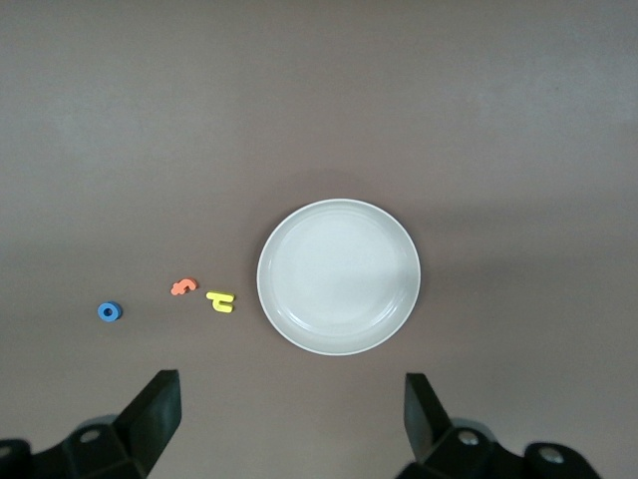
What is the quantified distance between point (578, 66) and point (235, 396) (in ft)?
1.939

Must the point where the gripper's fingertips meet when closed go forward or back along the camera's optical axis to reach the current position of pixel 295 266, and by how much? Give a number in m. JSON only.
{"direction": "forward", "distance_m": 0.315}

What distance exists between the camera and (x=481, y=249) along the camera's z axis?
488mm

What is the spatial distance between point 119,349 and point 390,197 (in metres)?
0.399

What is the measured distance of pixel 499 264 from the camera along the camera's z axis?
0.493 m

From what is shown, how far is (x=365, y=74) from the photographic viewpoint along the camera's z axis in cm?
43.8

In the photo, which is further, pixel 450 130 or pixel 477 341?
pixel 477 341

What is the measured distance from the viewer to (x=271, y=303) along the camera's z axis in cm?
47.8

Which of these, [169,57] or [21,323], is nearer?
[169,57]

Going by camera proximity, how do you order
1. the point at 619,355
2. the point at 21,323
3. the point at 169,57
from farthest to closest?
the point at 619,355 → the point at 21,323 → the point at 169,57

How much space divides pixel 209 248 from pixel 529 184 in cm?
40.2

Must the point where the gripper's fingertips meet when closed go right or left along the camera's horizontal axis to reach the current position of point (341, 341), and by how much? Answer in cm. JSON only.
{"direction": "right", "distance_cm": 3.6}

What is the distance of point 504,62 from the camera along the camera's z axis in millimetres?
441

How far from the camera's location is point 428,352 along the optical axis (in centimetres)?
51.5

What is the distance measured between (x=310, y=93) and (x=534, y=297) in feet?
1.267

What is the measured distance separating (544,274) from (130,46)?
1.869 feet

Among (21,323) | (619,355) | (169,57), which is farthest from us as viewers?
(619,355)

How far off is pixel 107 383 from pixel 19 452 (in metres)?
0.480

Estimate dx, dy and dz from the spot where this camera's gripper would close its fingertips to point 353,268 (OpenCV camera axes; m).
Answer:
(0.051, -0.025, 0.319)

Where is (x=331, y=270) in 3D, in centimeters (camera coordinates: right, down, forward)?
(1.2, 3.7, 48.2)

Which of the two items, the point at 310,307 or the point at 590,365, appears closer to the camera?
the point at 310,307

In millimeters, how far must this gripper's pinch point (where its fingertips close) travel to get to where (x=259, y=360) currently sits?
366

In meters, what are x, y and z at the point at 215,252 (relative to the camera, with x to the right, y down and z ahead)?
(-0.130, 0.015, 0.477)

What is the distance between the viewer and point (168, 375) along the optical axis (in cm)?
14.1

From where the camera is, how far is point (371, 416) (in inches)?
20.97

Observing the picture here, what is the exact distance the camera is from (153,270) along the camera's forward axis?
1.569 ft

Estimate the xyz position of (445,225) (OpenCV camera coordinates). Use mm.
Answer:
(154, -20, 479)
